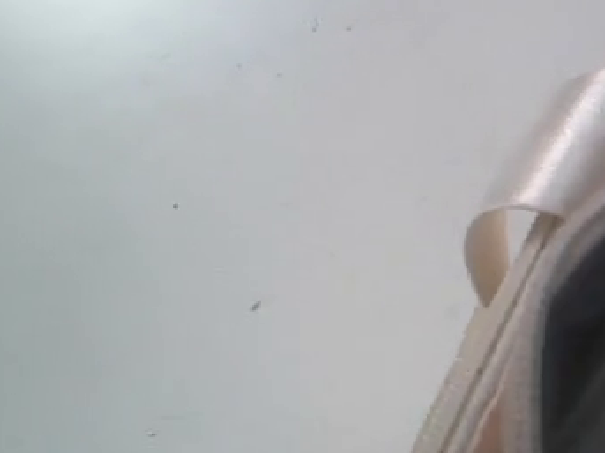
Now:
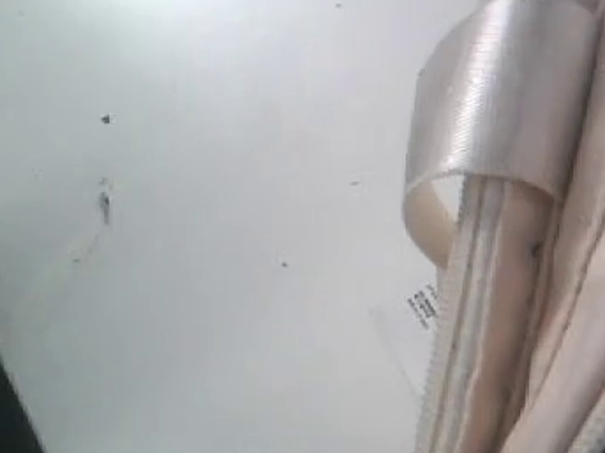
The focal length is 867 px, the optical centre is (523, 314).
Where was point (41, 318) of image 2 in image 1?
out of view
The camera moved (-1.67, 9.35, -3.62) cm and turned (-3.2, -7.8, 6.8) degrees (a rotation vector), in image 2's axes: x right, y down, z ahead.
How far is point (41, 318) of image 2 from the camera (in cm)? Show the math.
In image 1: out of view, so can't triangulate
Estimated depth ≈ 36.3 cm
